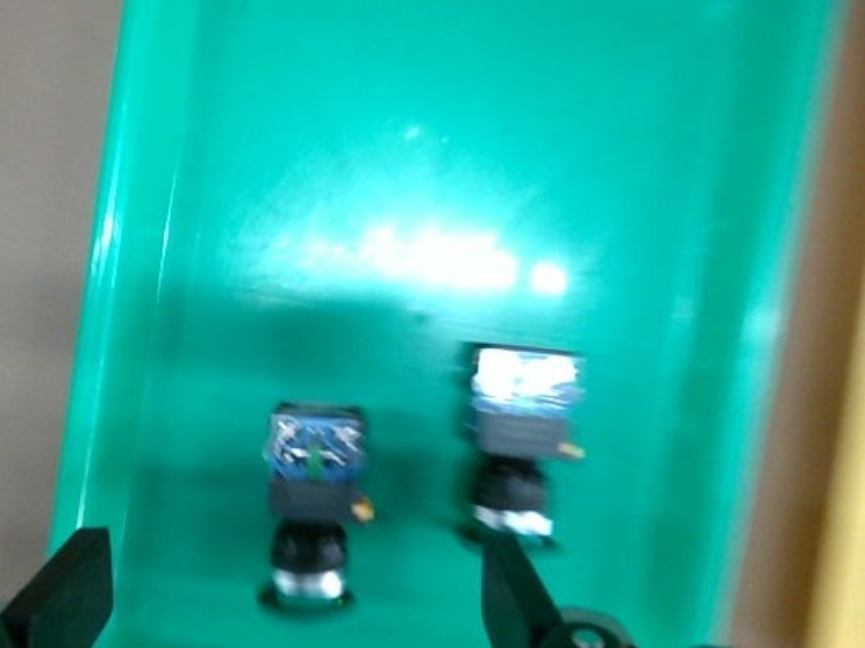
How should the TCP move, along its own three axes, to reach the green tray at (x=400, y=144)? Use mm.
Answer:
34 millimeters right, 118 millimeters up and 106 millimeters forward
